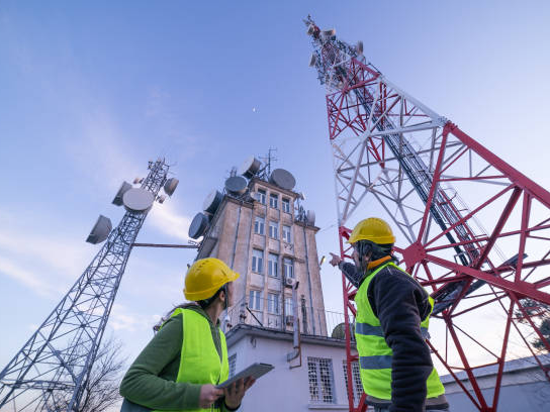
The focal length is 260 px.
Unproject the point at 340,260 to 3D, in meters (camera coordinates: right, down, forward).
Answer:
(1.18, 0.98, 4.61)

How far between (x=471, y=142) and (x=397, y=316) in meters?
5.67

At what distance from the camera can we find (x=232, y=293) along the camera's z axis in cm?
267

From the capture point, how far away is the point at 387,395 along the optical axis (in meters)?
1.82

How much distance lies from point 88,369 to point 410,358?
2155 centimetres

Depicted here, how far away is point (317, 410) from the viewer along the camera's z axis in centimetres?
951

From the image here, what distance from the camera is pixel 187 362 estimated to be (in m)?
1.80

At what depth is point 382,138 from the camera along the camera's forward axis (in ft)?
31.4

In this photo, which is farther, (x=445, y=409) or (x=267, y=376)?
(x=267, y=376)

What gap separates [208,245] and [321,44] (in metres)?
14.4

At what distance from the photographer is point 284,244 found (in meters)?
19.0

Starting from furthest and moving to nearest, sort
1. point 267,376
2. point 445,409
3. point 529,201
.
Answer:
point 267,376, point 529,201, point 445,409

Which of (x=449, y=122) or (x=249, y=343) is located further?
(x=249, y=343)

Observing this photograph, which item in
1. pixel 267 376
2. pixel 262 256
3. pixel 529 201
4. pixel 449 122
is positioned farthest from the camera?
pixel 262 256

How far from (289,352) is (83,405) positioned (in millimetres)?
18456

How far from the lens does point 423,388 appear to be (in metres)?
1.38

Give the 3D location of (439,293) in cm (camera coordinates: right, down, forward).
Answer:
(409, 218, 627)

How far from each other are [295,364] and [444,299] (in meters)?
6.28

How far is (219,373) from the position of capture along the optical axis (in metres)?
2.03

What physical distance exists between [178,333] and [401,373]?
4.72ft

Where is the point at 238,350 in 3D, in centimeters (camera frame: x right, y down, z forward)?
(-145, 577, 1036)

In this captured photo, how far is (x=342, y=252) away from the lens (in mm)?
7739
